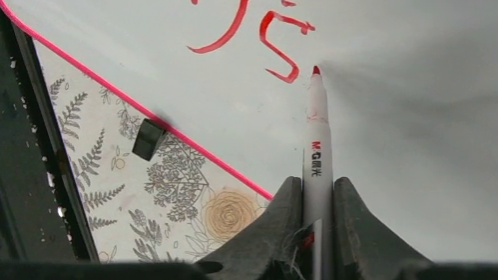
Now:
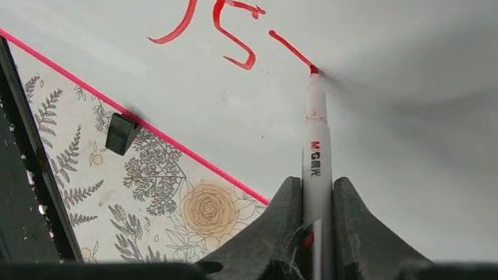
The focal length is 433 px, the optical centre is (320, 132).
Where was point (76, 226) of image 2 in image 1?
[95, 230]
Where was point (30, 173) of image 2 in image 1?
[50, 175]
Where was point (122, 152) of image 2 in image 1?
[148, 158]
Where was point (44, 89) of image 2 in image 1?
[69, 92]
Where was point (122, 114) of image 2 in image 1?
[150, 120]
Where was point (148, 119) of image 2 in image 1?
[176, 125]
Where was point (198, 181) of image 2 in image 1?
[220, 188]
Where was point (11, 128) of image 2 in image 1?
[33, 129]
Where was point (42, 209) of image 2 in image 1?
[61, 211]
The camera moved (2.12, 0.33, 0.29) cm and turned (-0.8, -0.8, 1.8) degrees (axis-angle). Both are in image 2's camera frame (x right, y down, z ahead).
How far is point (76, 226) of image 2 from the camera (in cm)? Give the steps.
Match in image 1: (95, 230)
Lens distortion: small
Corrected for the turn = (95, 230) rotated by (0.8, 0.8, -1.8) degrees = (106, 230)
Parallax in x = 106 − 76 = 30 px
Pixels from centre = 106 − 320 = -214 px
Depth = (focal length × move right − pixels from centre × move ahead) ÷ parallax = (433 × 2.12 − (-214) × 0.29) ÷ 30 = (917.96 − (-62.06)) ÷ 30 = 980.02 ÷ 30 = 32.7 cm
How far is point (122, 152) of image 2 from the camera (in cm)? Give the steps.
Match in image 1: (148, 158)
Lens distortion: small
Corrected for the turn = (148, 158) rotated by (0.8, 0.8, -1.8) degrees = (156, 157)
Parallax in x = 156 − 122 = 34 px
Pixels from centre = 156 − 320 = -164 px
Depth = (focal length × move right − pixels from centre × move ahead) ÷ parallax = (433 × 2.12 − (-164) × 0.29) ÷ 34 = (917.96 − (-47.56)) ÷ 34 = 965.52 ÷ 34 = 28.4 cm
